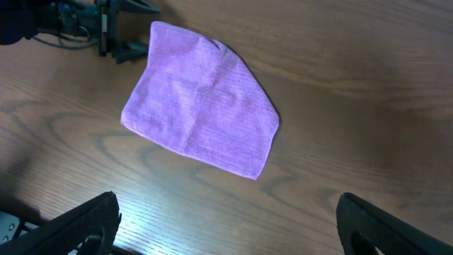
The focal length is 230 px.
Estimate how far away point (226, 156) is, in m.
0.417
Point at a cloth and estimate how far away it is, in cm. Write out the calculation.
Pixel: (199, 108)
Endpoints: (142, 77), (277, 125)
Apparent size = √((277 - 142)² + (125 - 77)²) = 143 px
Real size ≈ 27.7 cm
Distance = focal length × real size / apparent size = 230 × 27.7 / 143 = 44.6 cm
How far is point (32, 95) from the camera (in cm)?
46.6
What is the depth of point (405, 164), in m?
0.404
